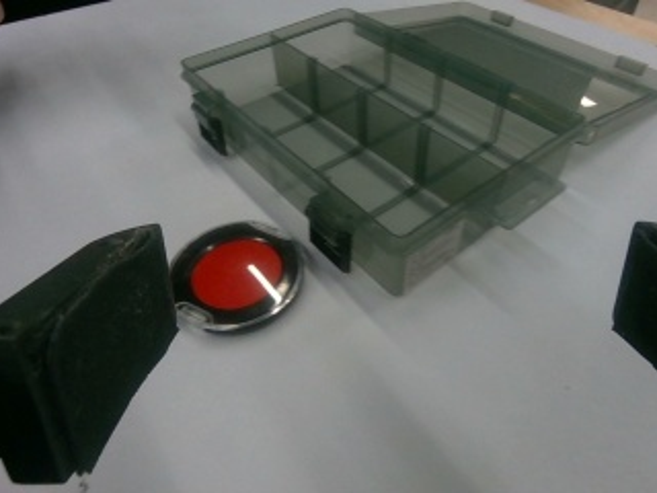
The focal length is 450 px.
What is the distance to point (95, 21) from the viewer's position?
0.44m

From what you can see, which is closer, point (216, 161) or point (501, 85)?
point (501, 85)

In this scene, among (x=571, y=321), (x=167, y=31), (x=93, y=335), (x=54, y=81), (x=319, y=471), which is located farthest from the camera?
(x=167, y=31)

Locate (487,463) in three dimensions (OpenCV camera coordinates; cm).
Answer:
(5.5, 7.5, 15.0)

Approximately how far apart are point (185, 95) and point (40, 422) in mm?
313

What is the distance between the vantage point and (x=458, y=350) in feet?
0.59

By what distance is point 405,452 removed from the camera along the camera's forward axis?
0.507 ft

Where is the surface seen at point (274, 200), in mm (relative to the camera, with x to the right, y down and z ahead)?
(-29, -25, 247)

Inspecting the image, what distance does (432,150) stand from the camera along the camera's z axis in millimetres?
224

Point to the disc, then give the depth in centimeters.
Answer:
(237, 276), 20.6 centimeters

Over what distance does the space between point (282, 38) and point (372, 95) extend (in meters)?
0.10

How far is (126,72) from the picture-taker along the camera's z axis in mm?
364

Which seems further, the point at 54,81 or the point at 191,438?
the point at 54,81

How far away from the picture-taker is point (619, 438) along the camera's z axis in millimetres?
150

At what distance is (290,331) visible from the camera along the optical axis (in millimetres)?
192

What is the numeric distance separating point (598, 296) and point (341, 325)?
11.6cm

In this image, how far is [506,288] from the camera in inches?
7.81

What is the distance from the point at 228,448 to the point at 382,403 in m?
0.06
